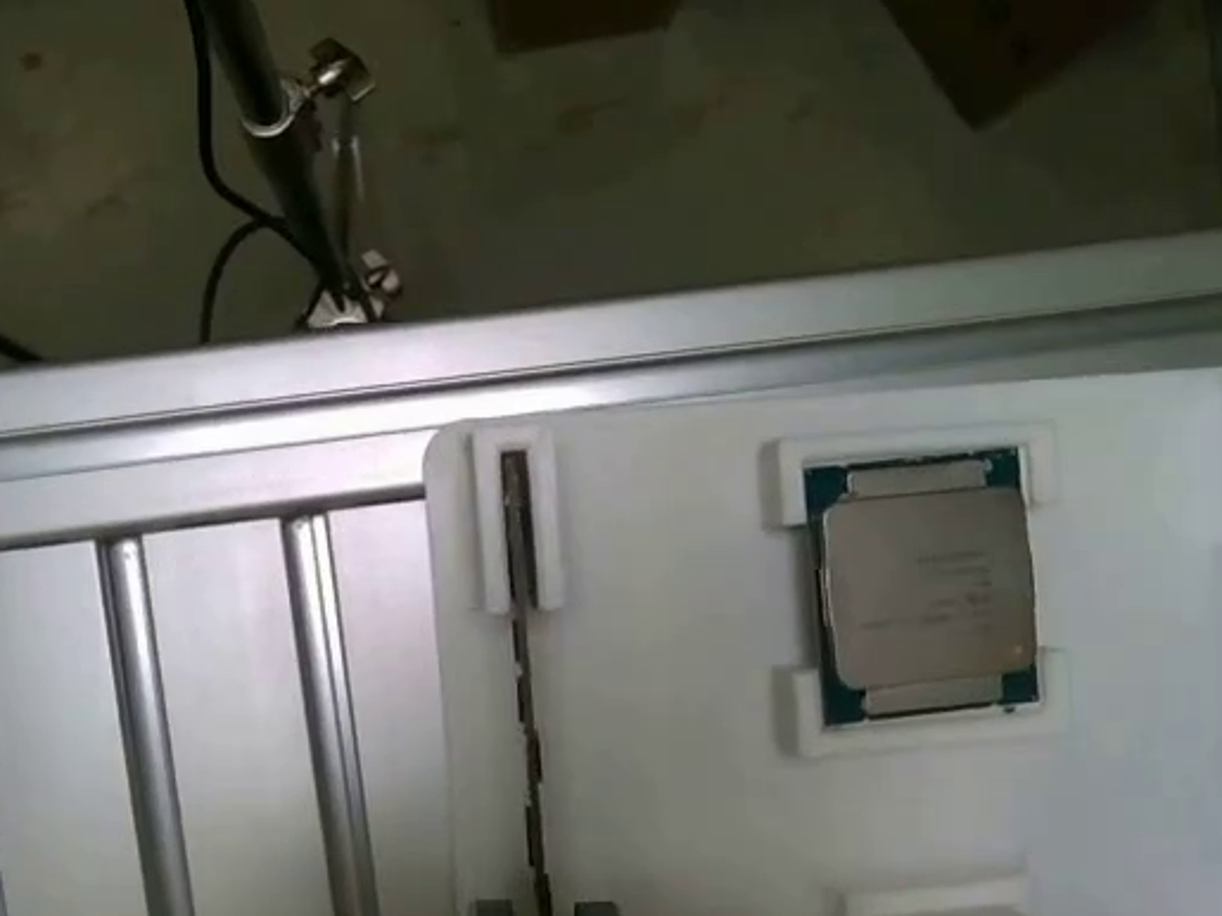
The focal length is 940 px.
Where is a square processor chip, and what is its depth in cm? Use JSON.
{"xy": [919, 539], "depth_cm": 18.5}
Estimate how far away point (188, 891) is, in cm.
20.2
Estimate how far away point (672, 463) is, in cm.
19.6
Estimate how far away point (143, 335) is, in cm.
102.1
